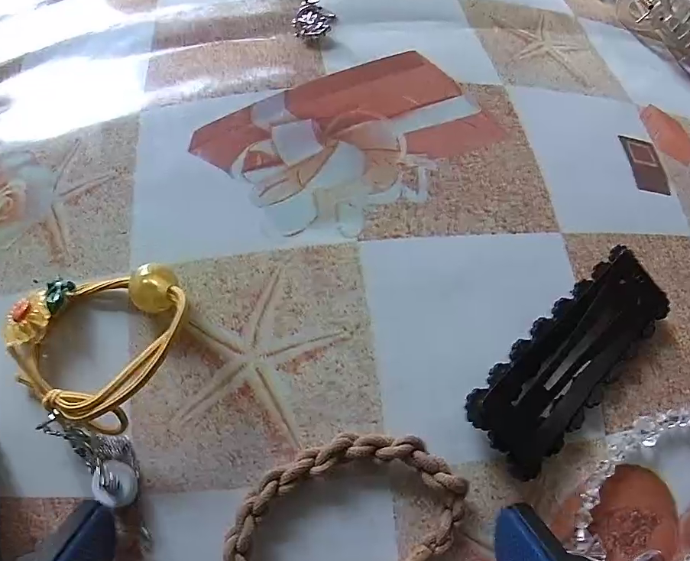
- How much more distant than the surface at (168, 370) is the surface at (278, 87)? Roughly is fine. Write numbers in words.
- forty millimetres
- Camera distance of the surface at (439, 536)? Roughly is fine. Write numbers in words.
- one hundred three millimetres
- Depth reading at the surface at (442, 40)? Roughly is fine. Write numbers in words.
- one hundred seventy-four millimetres
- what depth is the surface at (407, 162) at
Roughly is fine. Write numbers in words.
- one hundred forty-eight millimetres
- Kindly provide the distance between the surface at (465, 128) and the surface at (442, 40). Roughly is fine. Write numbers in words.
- forty-nine millimetres
